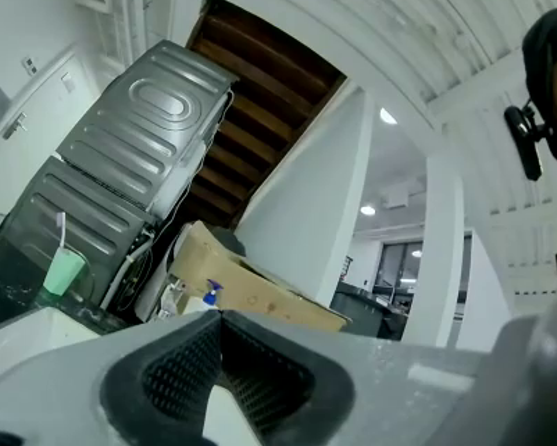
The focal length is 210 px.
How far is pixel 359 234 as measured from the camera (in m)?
7.16

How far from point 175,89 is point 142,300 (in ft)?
4.53

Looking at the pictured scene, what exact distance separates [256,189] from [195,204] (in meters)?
0.84

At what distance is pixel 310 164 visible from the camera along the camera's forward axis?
179.1cm

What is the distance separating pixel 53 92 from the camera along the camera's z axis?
1200 millimetres

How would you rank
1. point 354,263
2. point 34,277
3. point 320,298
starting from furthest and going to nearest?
1. point 354,263
2. point 320,298
3. point 34,277

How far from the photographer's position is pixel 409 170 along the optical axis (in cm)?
432.8

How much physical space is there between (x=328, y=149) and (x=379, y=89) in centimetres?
62.4

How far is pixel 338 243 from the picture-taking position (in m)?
1.07

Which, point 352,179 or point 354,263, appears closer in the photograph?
point 352,179

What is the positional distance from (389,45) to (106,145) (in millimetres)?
2074

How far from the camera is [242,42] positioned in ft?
4.47

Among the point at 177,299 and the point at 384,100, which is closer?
the point at 177,299

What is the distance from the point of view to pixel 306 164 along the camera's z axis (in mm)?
1884

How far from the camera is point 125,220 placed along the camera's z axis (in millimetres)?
646

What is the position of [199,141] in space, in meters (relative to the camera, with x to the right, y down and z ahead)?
(-0.371, -0.401, 0.916)

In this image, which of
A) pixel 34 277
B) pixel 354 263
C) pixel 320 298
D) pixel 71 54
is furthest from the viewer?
pixel 354 263

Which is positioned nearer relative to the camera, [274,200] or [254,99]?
[254,99]

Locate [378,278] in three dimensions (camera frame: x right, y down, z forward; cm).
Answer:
(347.0, 189.8, 720.6)

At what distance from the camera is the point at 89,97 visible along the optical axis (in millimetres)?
1859

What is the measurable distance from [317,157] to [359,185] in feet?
2.08

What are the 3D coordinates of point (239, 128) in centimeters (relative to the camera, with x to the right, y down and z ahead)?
(-35.7, -94.6, 194.9)

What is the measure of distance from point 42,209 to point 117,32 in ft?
7.29
